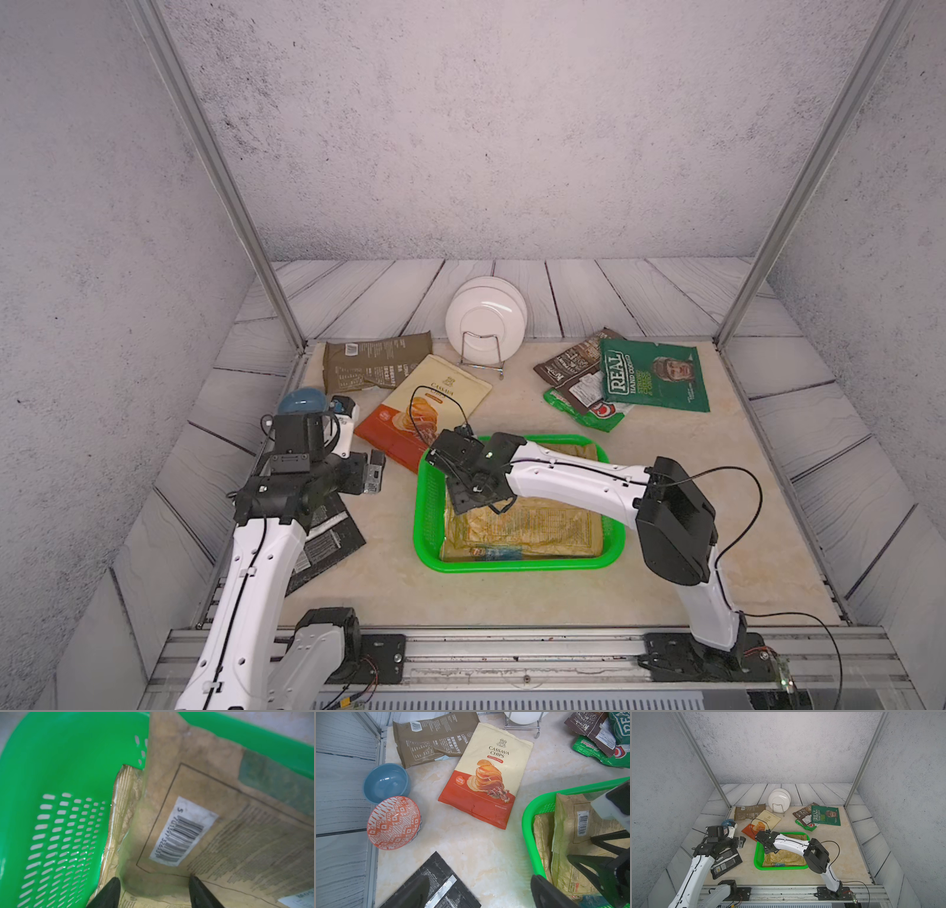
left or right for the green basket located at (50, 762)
left

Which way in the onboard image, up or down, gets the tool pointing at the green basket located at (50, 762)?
up

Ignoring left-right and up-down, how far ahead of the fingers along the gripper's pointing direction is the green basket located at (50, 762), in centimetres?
1.1

